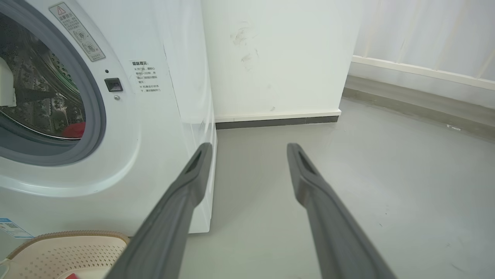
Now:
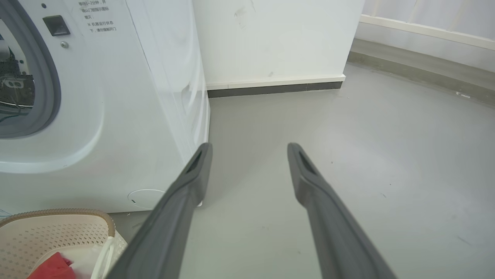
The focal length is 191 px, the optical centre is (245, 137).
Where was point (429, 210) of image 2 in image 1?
[424, 238]
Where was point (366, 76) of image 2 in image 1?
[360, 110]
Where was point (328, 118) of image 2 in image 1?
[326, 150]
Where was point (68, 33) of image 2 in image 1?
[121, 90]
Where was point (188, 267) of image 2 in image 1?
out of view
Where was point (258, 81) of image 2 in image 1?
[262, 115]
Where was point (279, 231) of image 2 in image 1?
[282, 257]
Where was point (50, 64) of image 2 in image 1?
[101, 110]
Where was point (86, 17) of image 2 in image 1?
[139, 82]
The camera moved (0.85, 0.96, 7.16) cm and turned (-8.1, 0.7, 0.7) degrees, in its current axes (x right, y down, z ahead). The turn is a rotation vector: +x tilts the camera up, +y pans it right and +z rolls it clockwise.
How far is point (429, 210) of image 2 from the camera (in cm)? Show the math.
Match in image 1: (424, 238)
Lens distortion: too large to triangulate
Depth by eye ≈ 52.4 cm
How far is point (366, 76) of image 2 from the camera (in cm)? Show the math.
Match in image 1: (360, 110)
Lens distortion: small
Corrected for the turn = (360, 110) rotated by (8.1, -0.7, -0.7) degrees = (360, 81)
Shift in x = 360 - 366 = -6 px, too small to triangulate
Depth by eye ≈ 108.9 cm
